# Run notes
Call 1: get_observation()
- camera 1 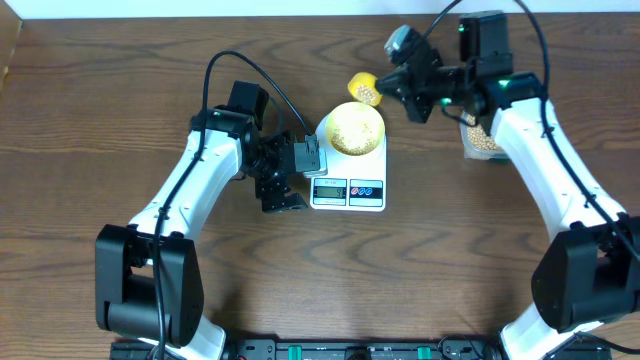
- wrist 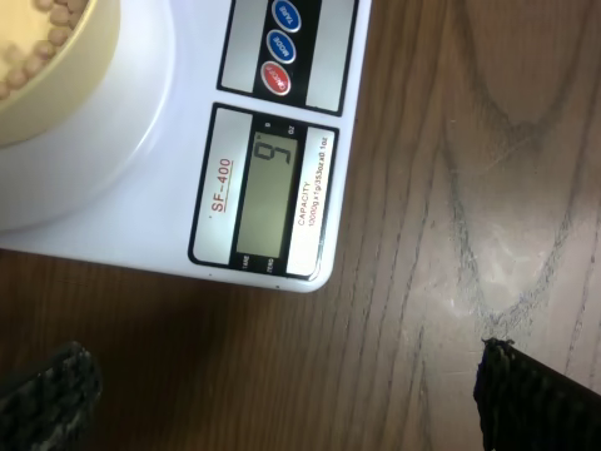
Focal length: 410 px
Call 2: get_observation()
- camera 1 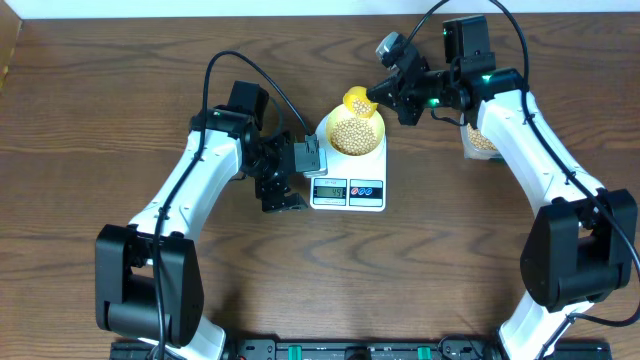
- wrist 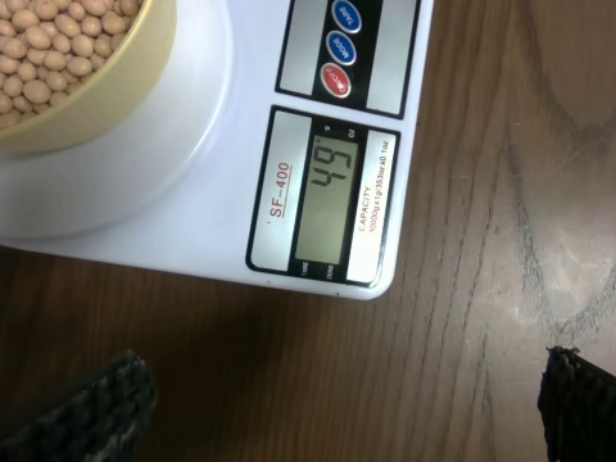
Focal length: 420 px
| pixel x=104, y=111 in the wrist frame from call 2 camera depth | 5.2 in. |
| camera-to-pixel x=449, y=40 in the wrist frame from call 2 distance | 7.9 in. |
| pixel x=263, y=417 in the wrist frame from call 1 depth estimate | 7.3 in. |
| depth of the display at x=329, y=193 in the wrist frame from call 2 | 6.9 in. |
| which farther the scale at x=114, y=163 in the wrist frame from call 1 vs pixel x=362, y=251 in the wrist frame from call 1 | Pixel x=362, y=251 in the wrist frame from call 1. |
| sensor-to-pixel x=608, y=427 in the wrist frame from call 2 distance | 2.7 in. |
